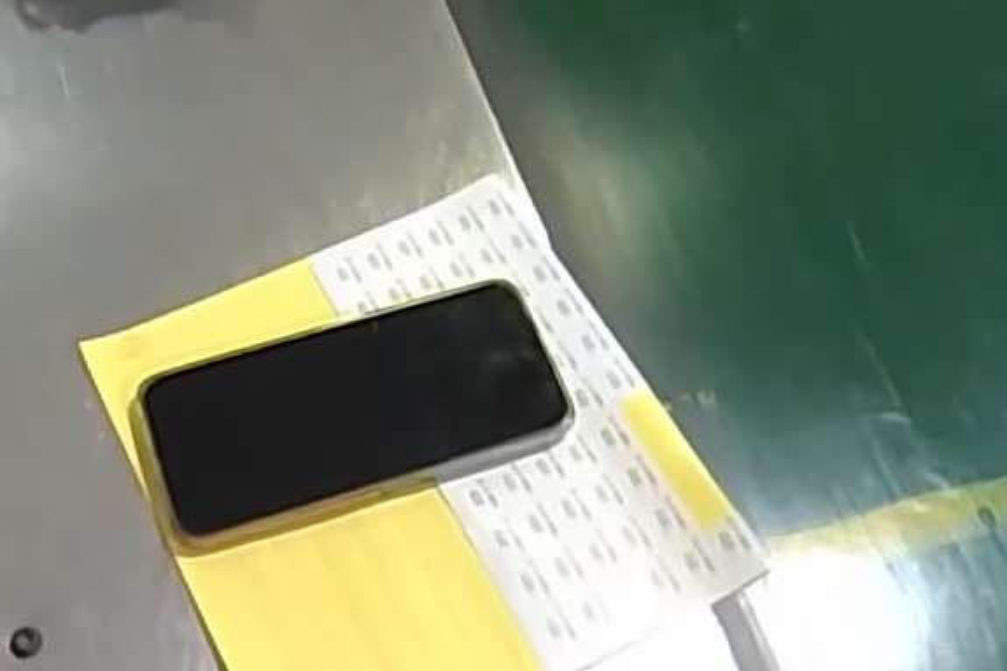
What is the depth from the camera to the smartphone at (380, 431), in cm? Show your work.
Edge pixels: (153, 479), (555, 363)
Physical size across the line of sight ≈ 16.5 cm
Size in pixels = √((555 - 153)² + (479 - 363)²) = 418 px
Focal length ≈ 1220 px
Depth = focal length × physical size / size in pixels = 1220 × 16.5 / 418 = 48.2 cm
